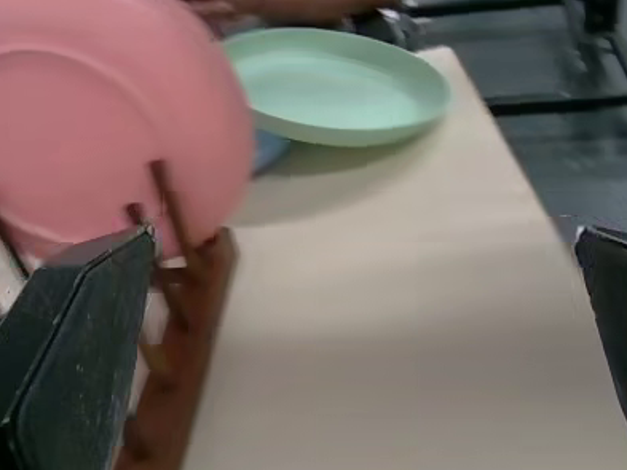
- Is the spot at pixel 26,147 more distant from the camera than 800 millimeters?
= no
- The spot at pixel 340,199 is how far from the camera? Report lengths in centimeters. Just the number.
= 43.1
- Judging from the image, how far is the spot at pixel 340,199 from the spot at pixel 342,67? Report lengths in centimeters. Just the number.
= 20.2
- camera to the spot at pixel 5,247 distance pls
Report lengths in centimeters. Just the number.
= 35.7
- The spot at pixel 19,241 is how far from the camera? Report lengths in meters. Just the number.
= 0.368
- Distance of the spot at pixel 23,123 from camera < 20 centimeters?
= no
